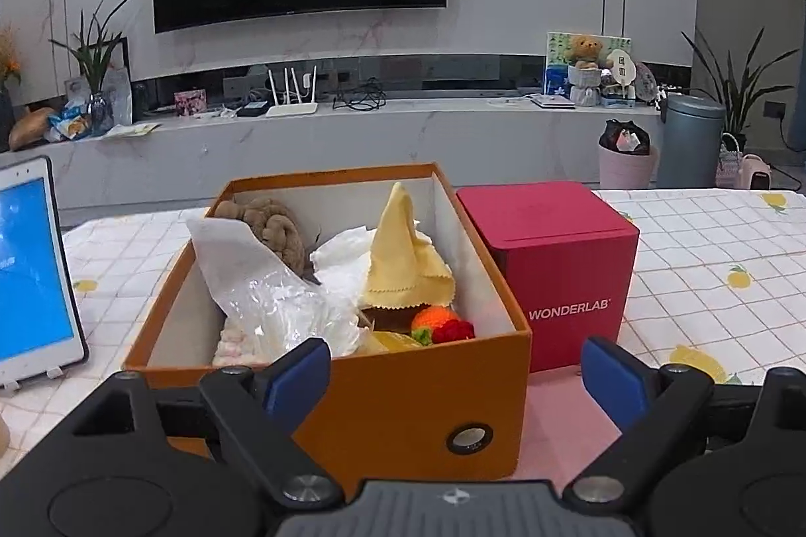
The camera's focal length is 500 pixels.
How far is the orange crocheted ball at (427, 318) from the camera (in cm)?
38.4
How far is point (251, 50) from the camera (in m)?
1.807
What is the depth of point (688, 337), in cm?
41.1
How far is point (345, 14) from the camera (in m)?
1.796
